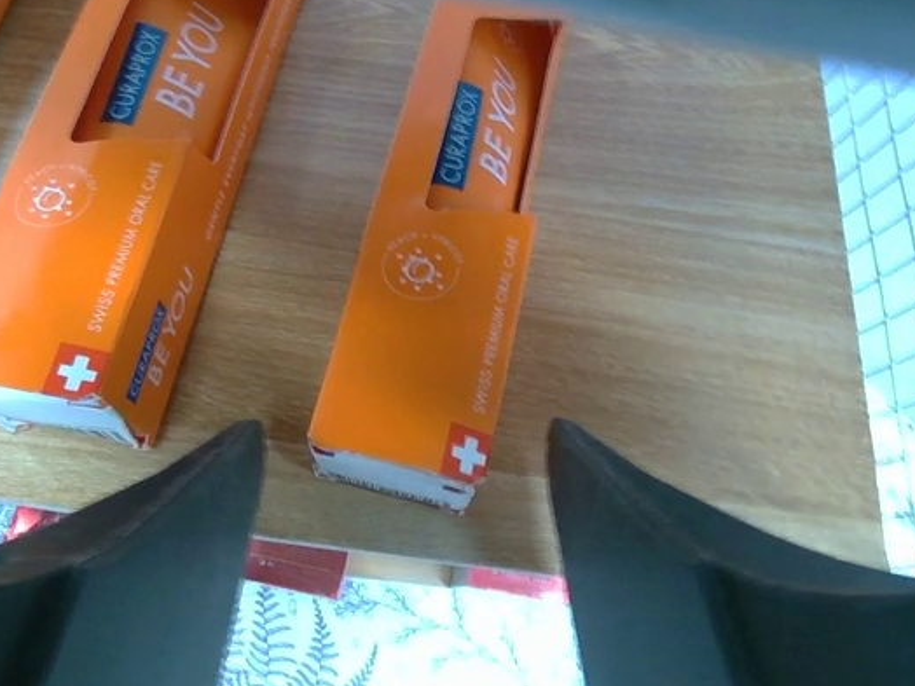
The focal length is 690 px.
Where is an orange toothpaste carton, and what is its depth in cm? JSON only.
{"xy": [65, 327], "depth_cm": 13.0}
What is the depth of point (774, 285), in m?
0.190
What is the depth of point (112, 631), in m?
0.074
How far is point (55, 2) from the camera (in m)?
0.202
